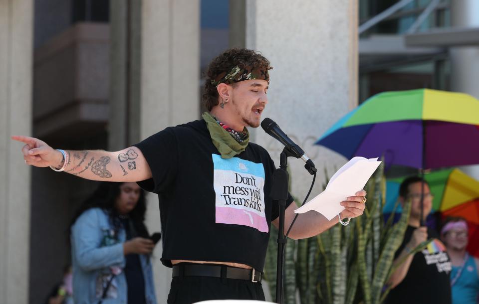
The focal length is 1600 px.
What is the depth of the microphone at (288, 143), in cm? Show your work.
Opposite edges: (263, 120), (315, 173)
True size parallel to the image plane ≈ 30.8 cm
Size in pixels = √((315 − 263)² + (173 − 120)²) = 74 px
Distance = focal length × true size / size in pixels = 1600 × 30.8 / 74 = 665.9 cm
